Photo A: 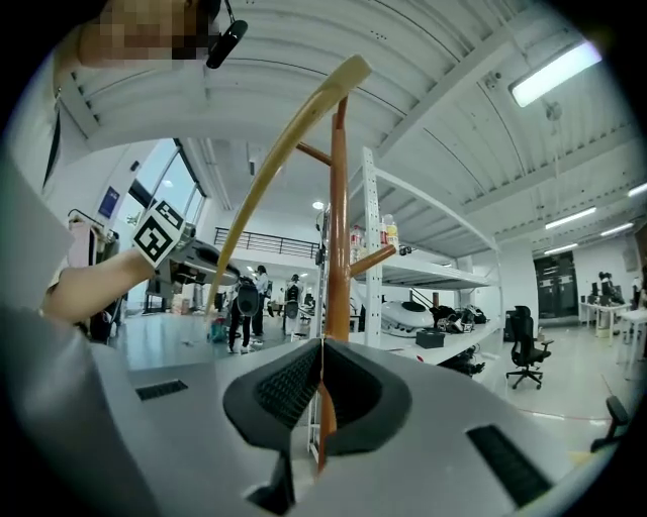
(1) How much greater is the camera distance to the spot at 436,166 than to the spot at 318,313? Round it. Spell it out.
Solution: two feet
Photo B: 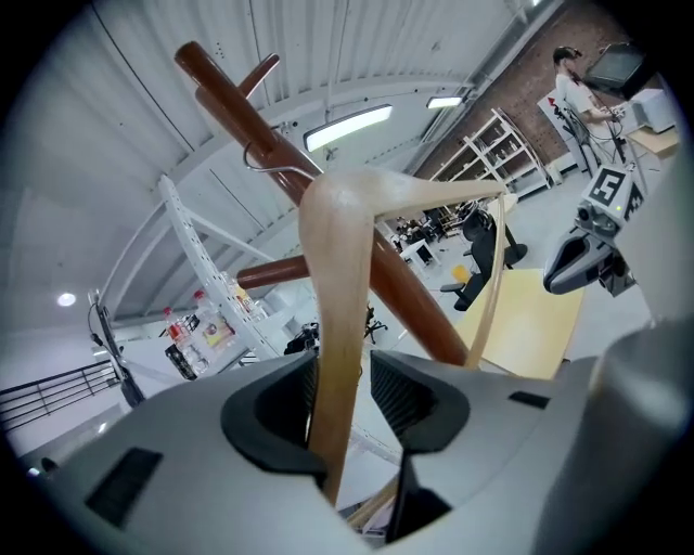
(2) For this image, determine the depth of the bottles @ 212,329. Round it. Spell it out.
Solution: one foot
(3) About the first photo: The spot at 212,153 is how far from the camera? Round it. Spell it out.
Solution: eleven feet
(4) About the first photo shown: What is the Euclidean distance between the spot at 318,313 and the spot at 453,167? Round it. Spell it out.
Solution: eight feet
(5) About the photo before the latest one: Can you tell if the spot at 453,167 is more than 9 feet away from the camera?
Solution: no
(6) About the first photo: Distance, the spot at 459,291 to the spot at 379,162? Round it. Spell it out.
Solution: six feet
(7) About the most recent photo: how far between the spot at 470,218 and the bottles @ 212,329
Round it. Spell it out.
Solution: five feet
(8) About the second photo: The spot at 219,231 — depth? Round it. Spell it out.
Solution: two feet
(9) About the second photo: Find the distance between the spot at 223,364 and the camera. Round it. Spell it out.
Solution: one foot
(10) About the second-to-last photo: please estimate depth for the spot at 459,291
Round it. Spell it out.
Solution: five feet
